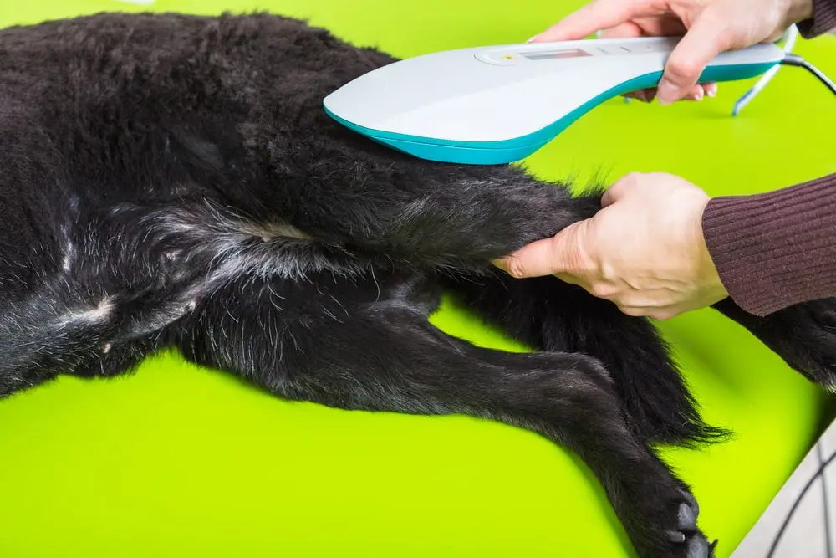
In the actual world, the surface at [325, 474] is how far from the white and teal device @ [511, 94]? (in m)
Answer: 0.266 meters.
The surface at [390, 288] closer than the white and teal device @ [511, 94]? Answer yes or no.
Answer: No.
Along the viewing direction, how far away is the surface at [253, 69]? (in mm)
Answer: 664 millimeters.
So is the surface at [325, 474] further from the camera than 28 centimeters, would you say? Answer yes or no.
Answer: Yes.
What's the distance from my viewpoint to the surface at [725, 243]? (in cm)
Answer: 54.5 centimeters.
